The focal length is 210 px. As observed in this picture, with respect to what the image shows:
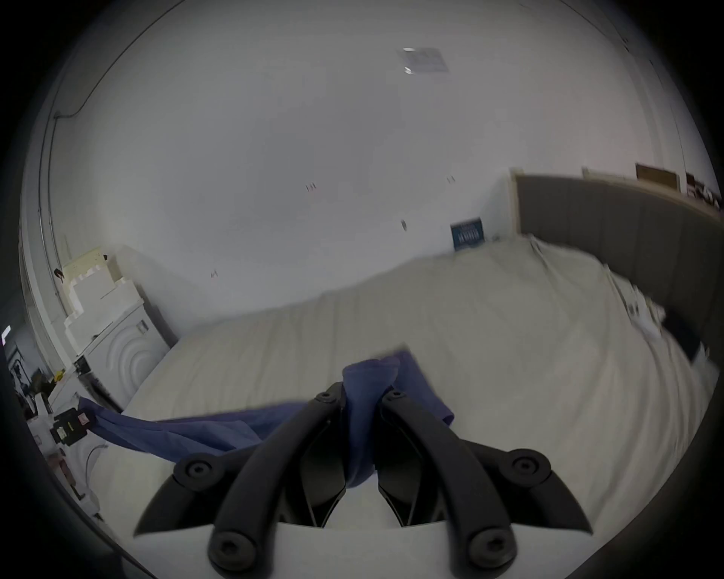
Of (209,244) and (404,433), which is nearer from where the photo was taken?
(404,433)

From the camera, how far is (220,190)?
0.791 m

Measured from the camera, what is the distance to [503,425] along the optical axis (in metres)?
0.248

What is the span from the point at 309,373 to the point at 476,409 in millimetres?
386

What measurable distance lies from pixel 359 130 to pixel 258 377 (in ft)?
3.231

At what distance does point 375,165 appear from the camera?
0.810 m

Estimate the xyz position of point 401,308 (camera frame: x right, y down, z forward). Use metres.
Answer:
(0.118, 0.057, 0.642)

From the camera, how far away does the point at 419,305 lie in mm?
630

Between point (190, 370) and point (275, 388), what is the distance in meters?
0.507

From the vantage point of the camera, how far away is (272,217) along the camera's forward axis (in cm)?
87.1

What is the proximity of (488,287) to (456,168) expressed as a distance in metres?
0.597

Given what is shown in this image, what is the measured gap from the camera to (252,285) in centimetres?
99.4

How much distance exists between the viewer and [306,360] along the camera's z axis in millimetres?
553

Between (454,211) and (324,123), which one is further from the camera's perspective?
(454,211)

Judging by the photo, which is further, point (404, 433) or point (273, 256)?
point (273, 256)

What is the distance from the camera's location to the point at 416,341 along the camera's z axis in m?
0.496

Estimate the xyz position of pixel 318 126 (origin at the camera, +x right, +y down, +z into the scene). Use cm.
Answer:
(-18.2, -68.6, 72.1)
